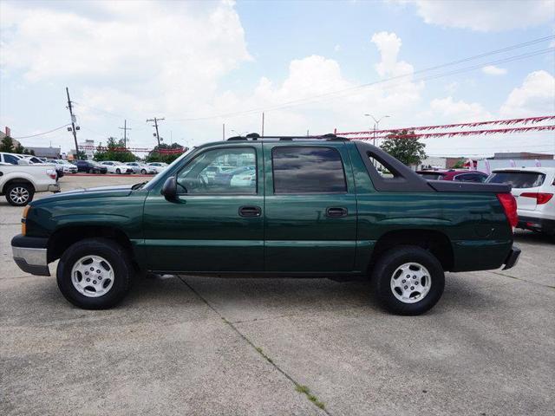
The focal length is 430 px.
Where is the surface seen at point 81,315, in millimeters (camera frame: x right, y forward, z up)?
(-1886, 4121, -1037)

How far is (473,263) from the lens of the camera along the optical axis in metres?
4.23

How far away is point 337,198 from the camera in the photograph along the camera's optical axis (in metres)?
4.12

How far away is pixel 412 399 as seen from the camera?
2.78m

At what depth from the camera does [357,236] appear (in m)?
4.12

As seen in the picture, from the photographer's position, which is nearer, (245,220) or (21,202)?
(245,220)

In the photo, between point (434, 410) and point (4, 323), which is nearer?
point (434, 410)

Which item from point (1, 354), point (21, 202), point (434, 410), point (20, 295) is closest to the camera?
point (434, 410)

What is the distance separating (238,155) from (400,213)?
167cm

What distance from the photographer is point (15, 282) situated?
517cm

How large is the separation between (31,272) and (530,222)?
8.47m

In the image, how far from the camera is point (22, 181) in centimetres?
1257

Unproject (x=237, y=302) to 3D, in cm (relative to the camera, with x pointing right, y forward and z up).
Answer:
(-43, 460, -101)

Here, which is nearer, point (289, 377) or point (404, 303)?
point (289, 377)

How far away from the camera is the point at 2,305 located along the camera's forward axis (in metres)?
4.34

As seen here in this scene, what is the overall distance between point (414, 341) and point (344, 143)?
199cm

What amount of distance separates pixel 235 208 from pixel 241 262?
0.52m

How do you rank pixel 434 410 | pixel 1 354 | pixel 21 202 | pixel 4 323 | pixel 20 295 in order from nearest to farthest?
pixel 434 410
pixel 1 354
pixel 4 323
pixel 20 295
pixel 21 202

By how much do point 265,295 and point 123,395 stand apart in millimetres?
2266

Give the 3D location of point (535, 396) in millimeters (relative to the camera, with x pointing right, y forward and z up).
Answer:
(1717, 2855, -1255)

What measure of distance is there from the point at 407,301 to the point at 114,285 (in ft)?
9.48

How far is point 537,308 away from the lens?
4672mm

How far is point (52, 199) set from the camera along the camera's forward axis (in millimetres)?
4223
